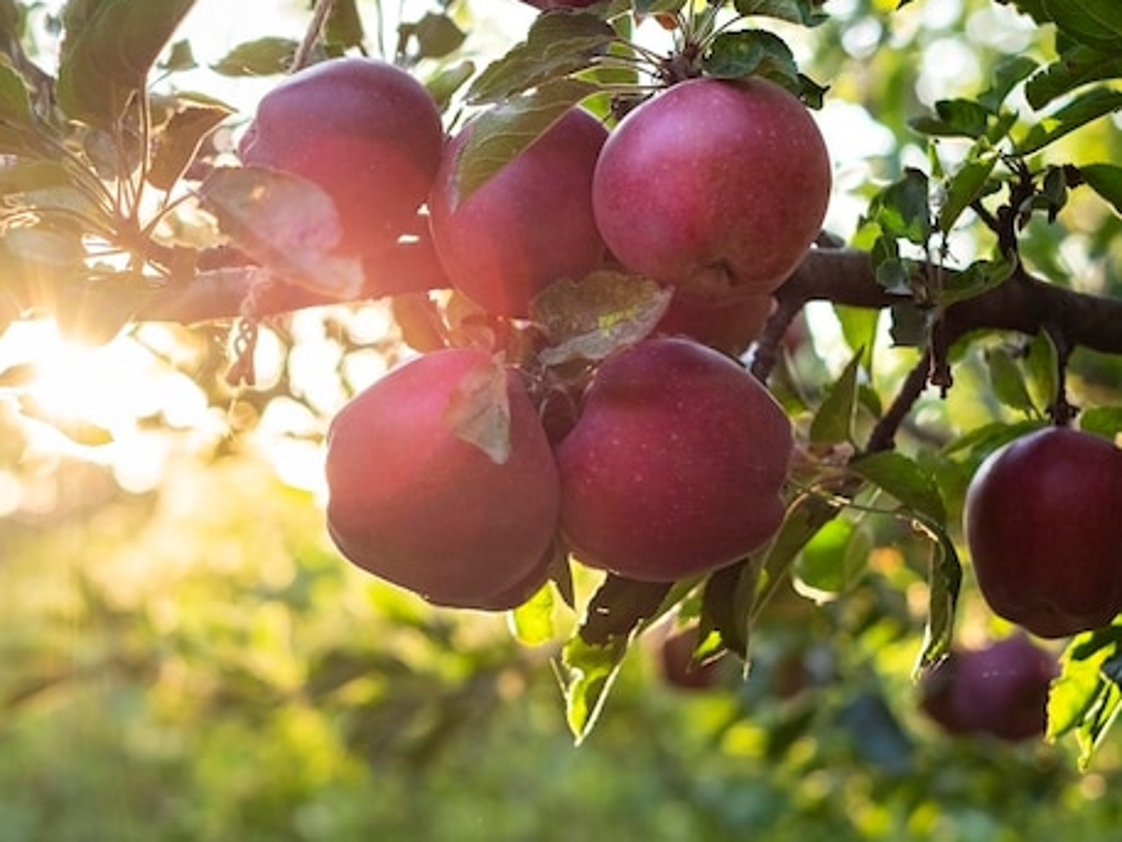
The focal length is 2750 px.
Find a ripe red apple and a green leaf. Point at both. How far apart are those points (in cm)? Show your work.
Ripe red apple: pixel (445, 482), depth ≈ 83.4 cm
Green leaf: pixel (163, 1), depth ≈ 82.8 cm
Gap in the image plane ≈ 16.8 cm
Depth gap = 83.4 - 82.8 = 0.6 cm
Straight-line distance = sqrt(gap in the image plane^2 + depth gap^2) = sqrt(16.8^2 + 0.6^2) = 16.8 cm
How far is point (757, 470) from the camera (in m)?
0.856
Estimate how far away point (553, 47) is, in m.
0.826
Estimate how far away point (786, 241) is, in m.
0.822
